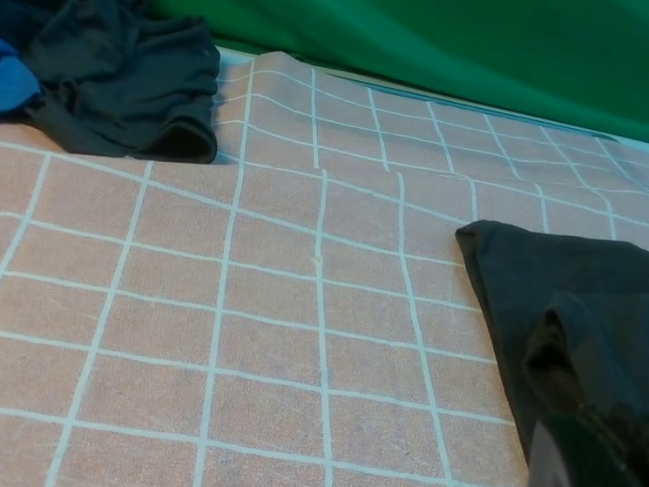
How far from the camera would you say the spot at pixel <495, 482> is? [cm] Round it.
From the viewpoint of this photo, the spot at pixel <495, 482> is 31 centimeters away.

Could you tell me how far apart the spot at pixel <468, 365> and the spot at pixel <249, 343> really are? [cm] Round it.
The distance of the spot at pixel <468, 365> from the spot at pixel <249, 343> is about 10 centimeters.

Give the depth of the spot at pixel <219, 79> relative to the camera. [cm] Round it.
The spot at pixel <219, 79> lies at roughly 58 centimeters from the camera.

